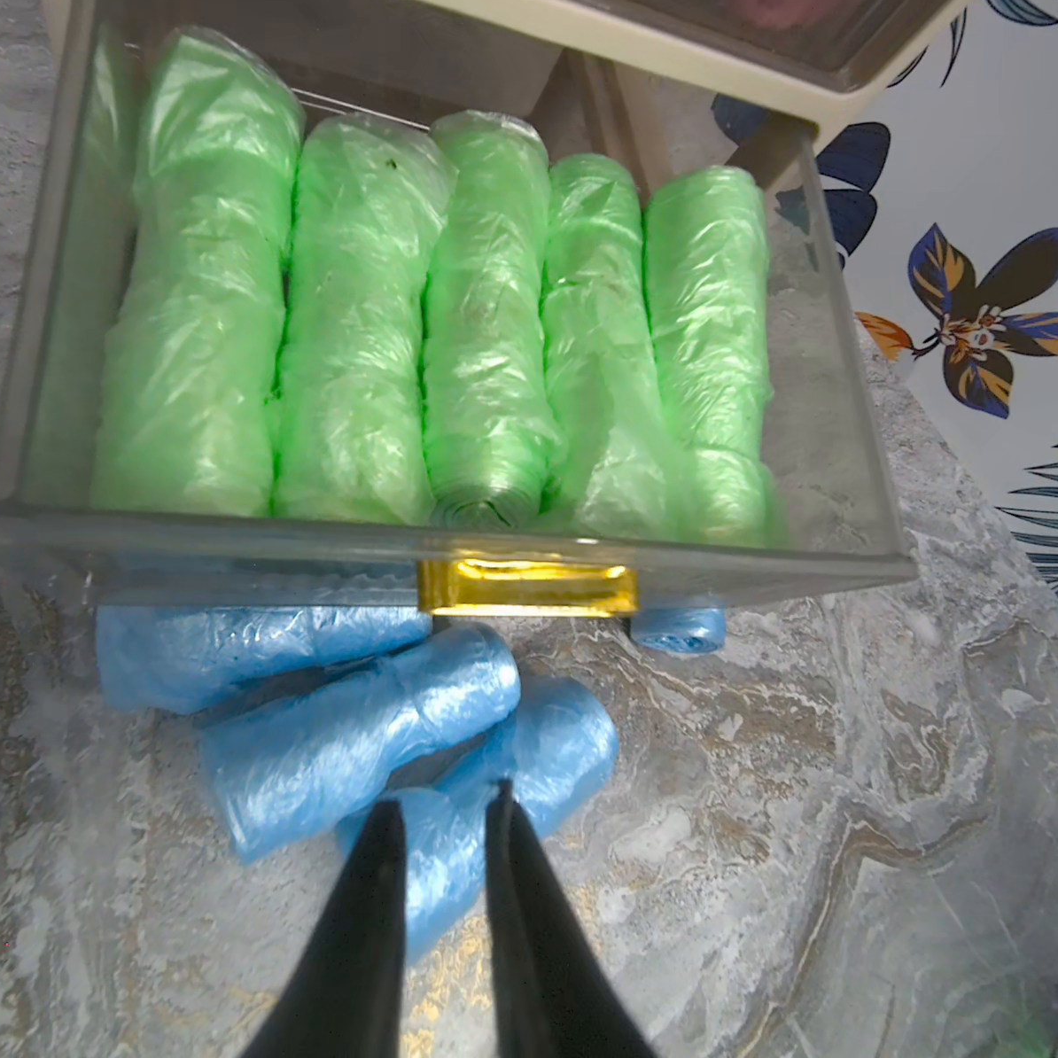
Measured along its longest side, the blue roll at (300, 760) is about 10 cm.
